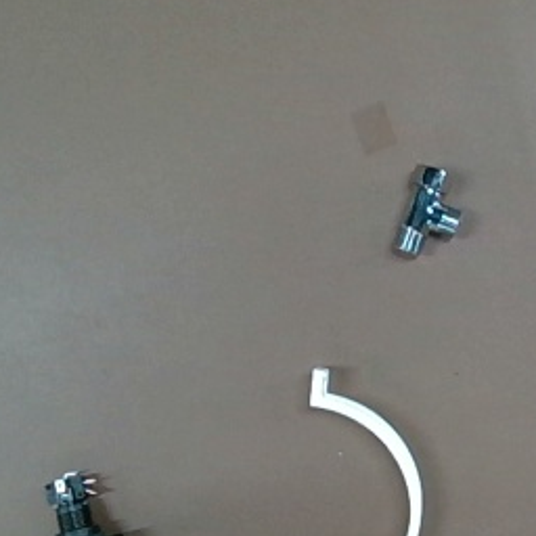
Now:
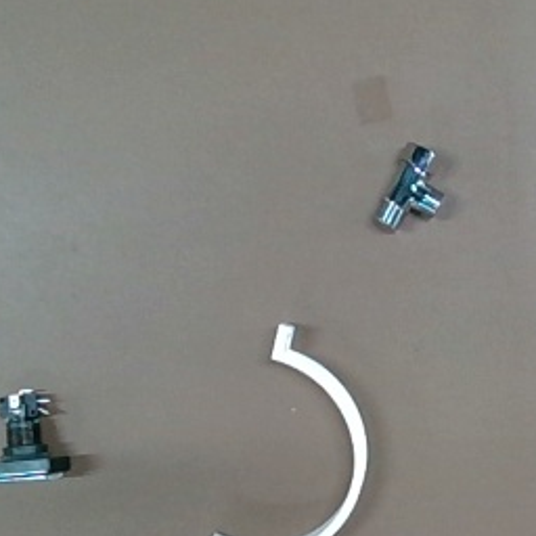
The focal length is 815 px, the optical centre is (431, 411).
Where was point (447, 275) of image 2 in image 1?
[476, 293]
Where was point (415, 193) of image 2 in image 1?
[432, 215]
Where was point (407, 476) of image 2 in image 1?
[465, 505]
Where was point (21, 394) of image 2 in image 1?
[67, 478]
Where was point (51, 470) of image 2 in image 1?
out of view
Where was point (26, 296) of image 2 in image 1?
[57, 379]
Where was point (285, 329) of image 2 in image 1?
[320, 373]
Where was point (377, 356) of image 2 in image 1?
[417, 387]
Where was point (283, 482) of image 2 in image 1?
[340, 529]
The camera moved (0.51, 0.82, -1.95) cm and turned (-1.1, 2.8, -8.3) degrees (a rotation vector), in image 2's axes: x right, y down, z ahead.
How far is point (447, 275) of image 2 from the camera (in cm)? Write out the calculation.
Same point in image 1: (476, 293)
Lens distortion: small
With the camera's turn undone = (476, 293) rotated by (1.1, -2.8, 8.3) degrees = (454, 282)
Parallax in x = 454 - 447 = 7 px, too small to triangulate
Estimated depth ~ 57.6 cm
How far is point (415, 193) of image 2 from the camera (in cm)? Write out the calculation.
Same point in image 1: (432, 215)
Lens distortion: small
With the camera's turn undone = (432, 215) rotated by (1.1, -2.8, 8.3) degrees = (422, 198)
Parallax in x = 422 - 415 = 7 px, too small to triangulate
Estimated depth ~ 55.4 cm
